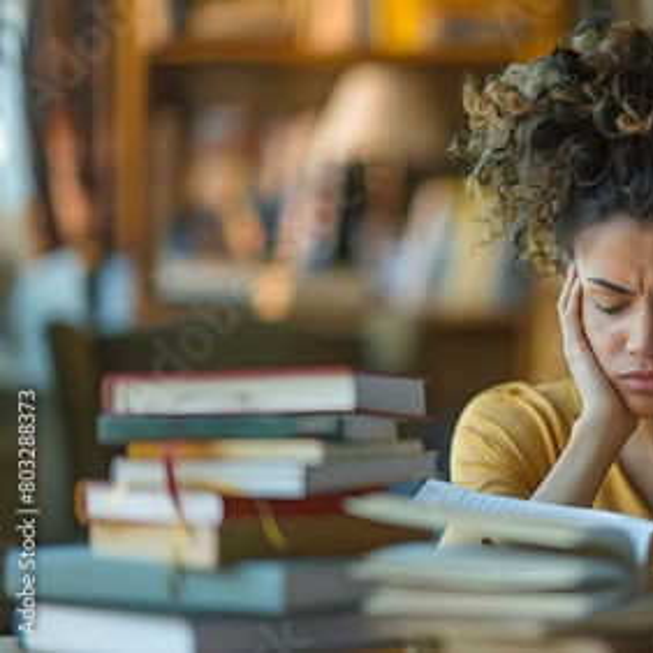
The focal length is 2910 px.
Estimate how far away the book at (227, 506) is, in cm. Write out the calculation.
Endpoints: (75, 489), (379, 489)
True span ≈ 20.4 cm
Span in the image = 379 - 75 = 304 px
Distance = focal length · true span / span in the image = 2910 · 20.4 / 304 = 195.3 cm
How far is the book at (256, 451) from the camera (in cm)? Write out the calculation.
Endpoints: (124, 449), (423, 449)
True span ≈ 20.4 cm
Span in the image = 423 - 124 = 299 px
Distance = focal length · true span / span in the image = 2910 · 20.4 / 299 = 198.5 cm
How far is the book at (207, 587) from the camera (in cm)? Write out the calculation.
Endpoints: (4, 571), (365, 592)
True span ≈ 24.0 cm
Span in the image = √((365 - 4)² + (592 - 571)²) = 362 px
Distance = focal length · true span / span in the image = 2910 · 24.0 / 362 = 192.9 cm
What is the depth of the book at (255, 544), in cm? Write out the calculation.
Endpoints: (89, 546), (428, 538)
True span ≈ 22.7 cm
Span in the image = √((428 - 89)² + (546 - 538)²) = 339 px
Distance = focal length · true span / span in the image = 2910 · 22.7 / 339 = 194.9 cm
